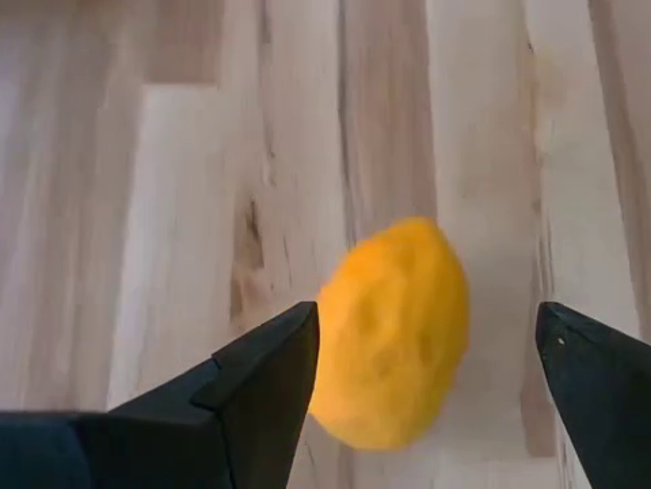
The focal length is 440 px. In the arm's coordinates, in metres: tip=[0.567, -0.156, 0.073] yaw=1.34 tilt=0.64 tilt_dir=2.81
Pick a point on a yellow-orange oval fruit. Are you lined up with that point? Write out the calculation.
Yellow-orange oval fruit: pixel (391, 333)
Where the gripper would land if it went straight down: (421, 334)
Error right in the image ≈ -0.009 m
Error up in the image ≈ 0.000 m
Image right, in the arm's axes = (cos(yaw), sin(yaw)) = (cos(1.34), sin(1.34)) = (0.229, 0.973)
Image up, in the arm's axes = (-sin(yaw), cos(yaw)) = (-0.973, 0.229)
Move = error right × image right + error up × image up = -0.009 × (0.229, 0.973) + 0.000 × (-0.973, 0.229) = (-0.002, -0.009) m
Target = tip + move = (0.567, -0.156) + (-0.002, -0.009) = (0.565, -0.165) m
Length of the move = √((-0.002)² + (-0.009)²) = 0.009 m
Lined up (within 0.02 m)? 0.009 < 0.02, so yes
